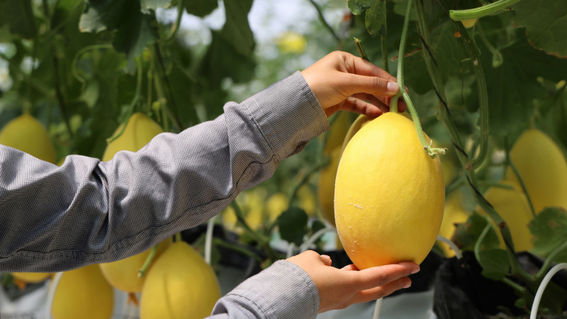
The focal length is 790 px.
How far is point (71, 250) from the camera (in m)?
1.108
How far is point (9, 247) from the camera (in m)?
1.069
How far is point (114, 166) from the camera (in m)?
1.130
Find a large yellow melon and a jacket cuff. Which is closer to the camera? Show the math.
Large yellow melon: at (388, 195), depth ~ 96.7 cm
Jacket cuff: at (288, 115), depth ~ 107.3 cm
Compare the depths: 96.7 < 107.3
Closer: large yellow melon
